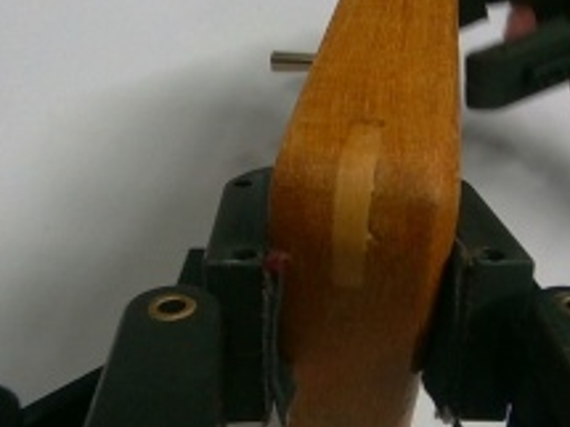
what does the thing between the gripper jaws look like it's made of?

Varnished wood

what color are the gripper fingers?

They're a very dark green, close to black.

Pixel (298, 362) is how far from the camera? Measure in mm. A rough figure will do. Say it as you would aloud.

eighty-six millimetres

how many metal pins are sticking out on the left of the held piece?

Just one

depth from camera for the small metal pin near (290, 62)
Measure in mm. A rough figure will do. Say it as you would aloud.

two hundred eighty millimetres

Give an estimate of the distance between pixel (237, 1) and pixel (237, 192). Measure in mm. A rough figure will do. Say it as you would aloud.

two hundred forty-six millimetres

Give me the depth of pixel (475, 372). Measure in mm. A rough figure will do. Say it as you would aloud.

seventy-nine millimetres

